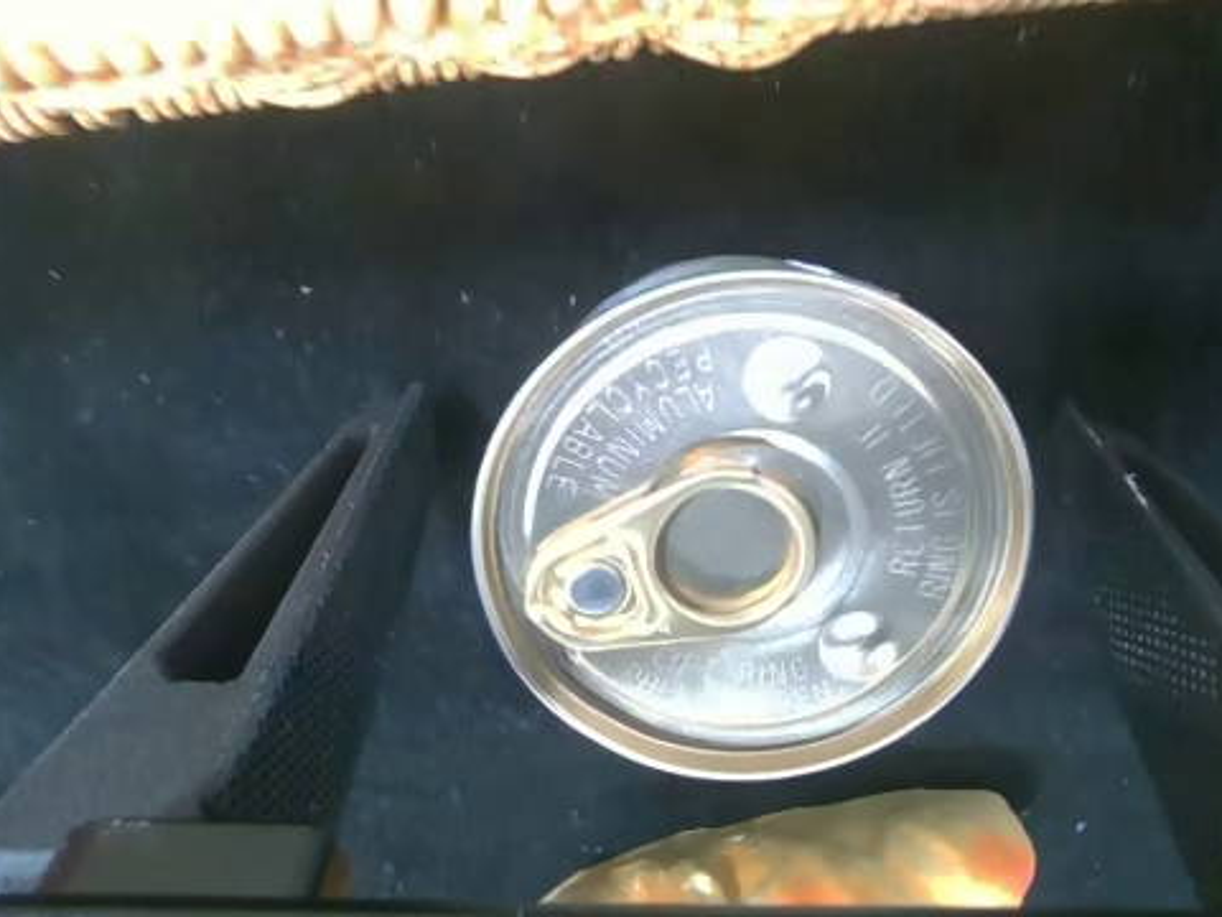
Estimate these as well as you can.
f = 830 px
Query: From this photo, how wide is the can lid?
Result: 0.066 m
